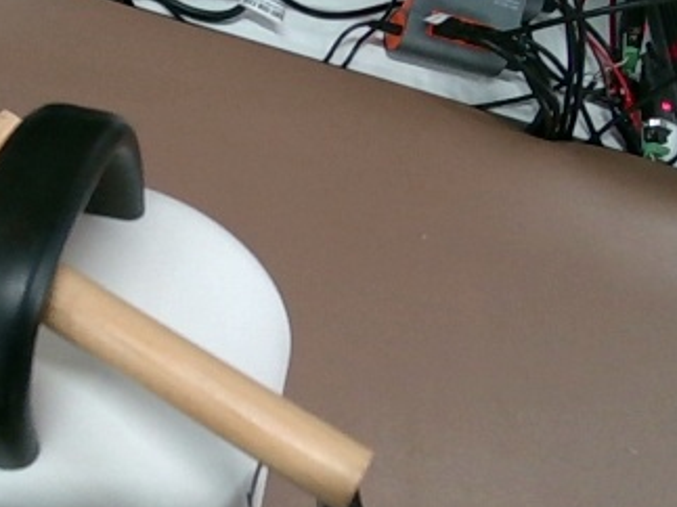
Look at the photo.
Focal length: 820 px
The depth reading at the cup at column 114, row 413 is 13cm.
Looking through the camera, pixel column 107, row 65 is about 49cm away.
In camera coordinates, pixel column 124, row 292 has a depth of 14cm.
